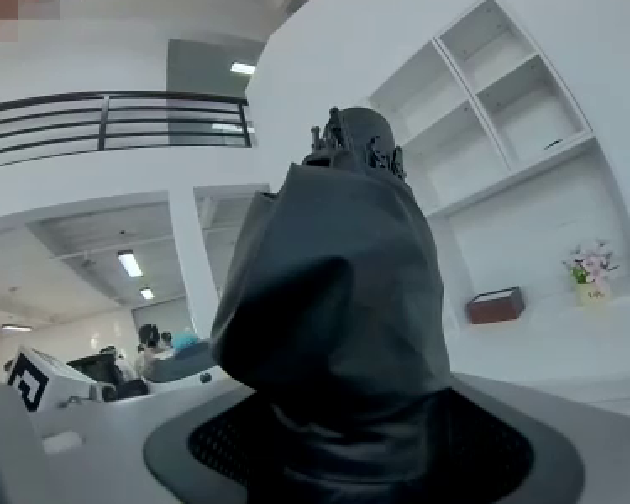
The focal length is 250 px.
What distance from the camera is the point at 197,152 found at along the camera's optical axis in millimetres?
2313

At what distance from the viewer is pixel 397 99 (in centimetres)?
109.5

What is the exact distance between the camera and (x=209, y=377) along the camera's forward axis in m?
1.089

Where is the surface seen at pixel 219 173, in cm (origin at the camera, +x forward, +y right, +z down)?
(237.2, -92.5, -73.5)

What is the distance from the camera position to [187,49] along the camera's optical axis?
297.1 centimetres

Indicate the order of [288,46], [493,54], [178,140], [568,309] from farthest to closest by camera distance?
[178,140] → [288,46] → [493,54] → [568,309]

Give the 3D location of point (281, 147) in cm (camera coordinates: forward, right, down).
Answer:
(229.5, -33.1, -97.0)

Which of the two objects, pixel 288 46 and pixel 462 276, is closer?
pixel 462 276

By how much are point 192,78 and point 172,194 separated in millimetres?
2209

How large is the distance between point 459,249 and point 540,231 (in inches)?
14.73

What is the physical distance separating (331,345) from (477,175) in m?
1.147

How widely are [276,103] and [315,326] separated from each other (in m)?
2.664

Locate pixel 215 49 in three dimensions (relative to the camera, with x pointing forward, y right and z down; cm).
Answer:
(311.8, -156.1, -290.0)

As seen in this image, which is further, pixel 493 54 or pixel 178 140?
pixel 178 140

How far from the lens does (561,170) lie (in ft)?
2.070

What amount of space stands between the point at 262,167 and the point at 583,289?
2.719 metres

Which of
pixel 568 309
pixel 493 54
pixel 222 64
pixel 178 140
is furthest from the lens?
pixel 222 64

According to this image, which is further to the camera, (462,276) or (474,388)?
(462,276)

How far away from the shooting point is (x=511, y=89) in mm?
640

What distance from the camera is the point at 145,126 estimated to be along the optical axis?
2288 mm

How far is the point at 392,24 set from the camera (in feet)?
3.589

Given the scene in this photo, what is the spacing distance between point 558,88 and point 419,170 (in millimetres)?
667

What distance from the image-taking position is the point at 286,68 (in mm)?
2066
